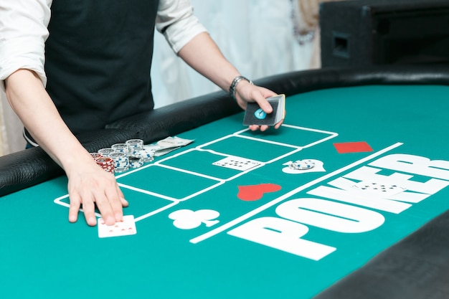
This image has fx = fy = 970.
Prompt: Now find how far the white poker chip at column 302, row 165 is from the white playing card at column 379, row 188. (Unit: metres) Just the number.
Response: 0.15

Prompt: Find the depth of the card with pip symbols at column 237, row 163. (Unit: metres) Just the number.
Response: 1.69

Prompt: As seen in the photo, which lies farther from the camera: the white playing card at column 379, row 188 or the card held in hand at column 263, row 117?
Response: card held in hand

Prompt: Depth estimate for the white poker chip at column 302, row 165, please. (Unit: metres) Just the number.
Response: 1.64

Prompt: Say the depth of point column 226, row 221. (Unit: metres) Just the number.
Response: 1.45

